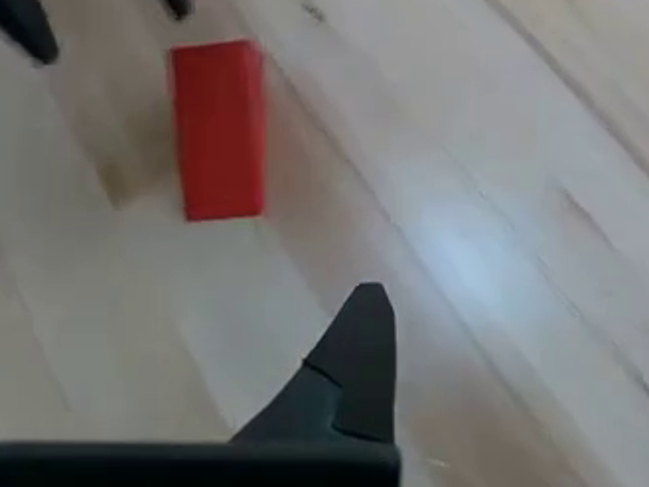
The camera sees the surface at <573, 369> at a depth of 19.2 centimeters.
The camera sees the surface at <235, 6> at a depth of 24.9 centimeters.
The camera sees the surface at <99, 137> at a depth of 23.9 centimeters.
The camera sees the surface at <350, 349> at a depth of 9.0 centimeters.
The camera sees the surface at <111, 115> at a depth of 24.1 centimeters.
The camera sees the surface at <214, 397> at a depth of 20.3 centimeters.
